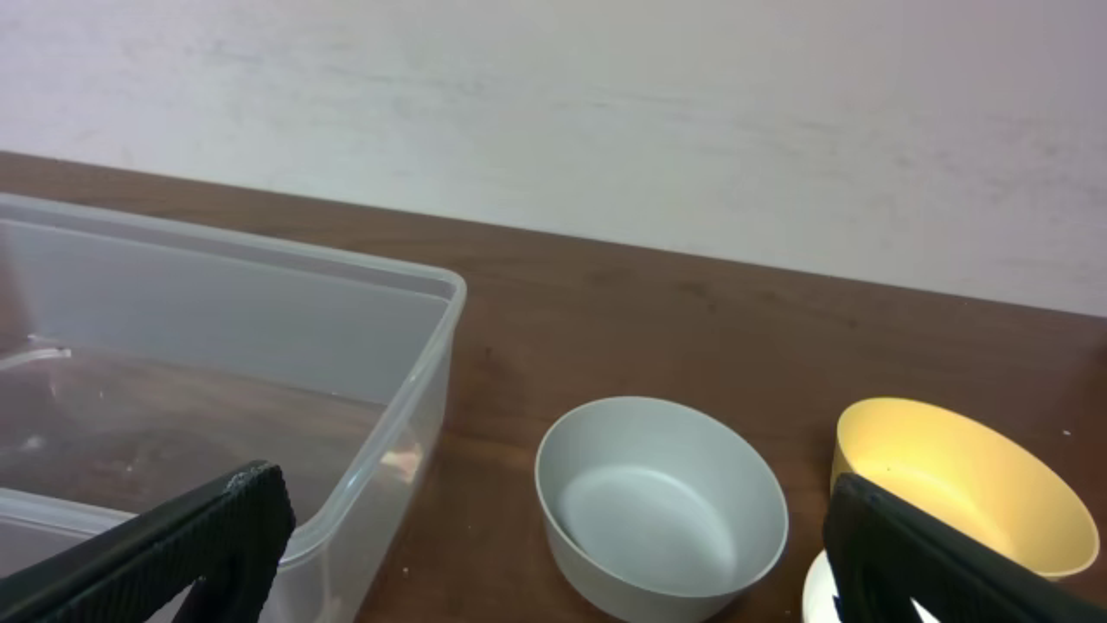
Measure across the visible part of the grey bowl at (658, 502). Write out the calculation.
True size ~ 12.0 cm
Edges: (542, 509), (787, 509)
Size in pixels = 787 - 542 = 245 px
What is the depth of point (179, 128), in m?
0.601
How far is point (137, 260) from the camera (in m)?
0.333
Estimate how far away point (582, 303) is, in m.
0.493
